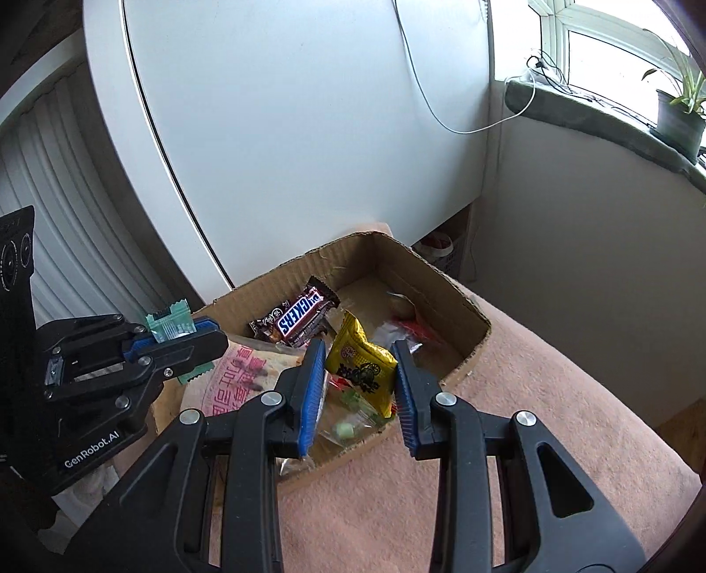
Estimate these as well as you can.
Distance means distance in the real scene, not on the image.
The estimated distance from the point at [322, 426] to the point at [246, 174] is 10.0 in.
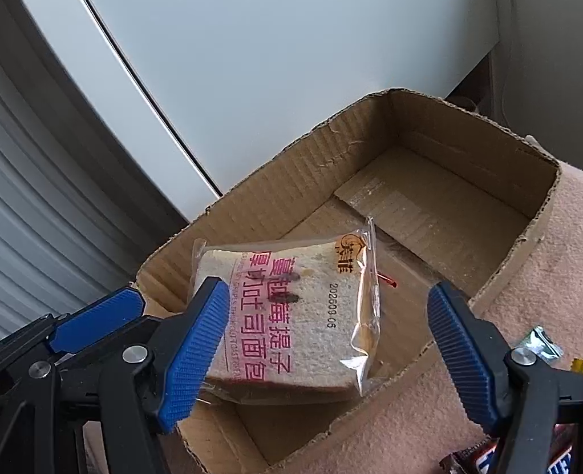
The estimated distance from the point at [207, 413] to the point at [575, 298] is 9.4 in.
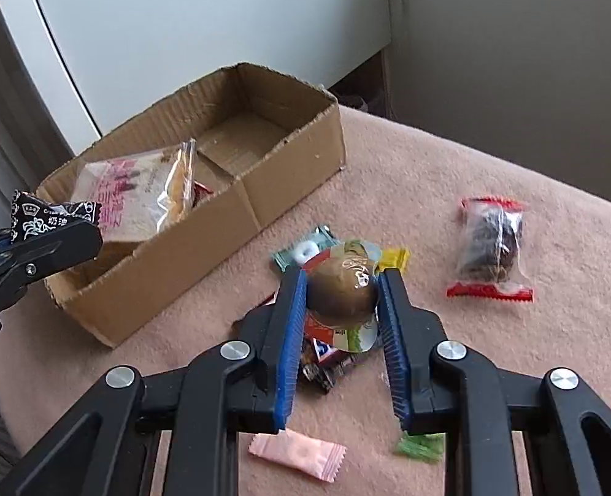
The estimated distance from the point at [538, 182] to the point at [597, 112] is 17.8 in.
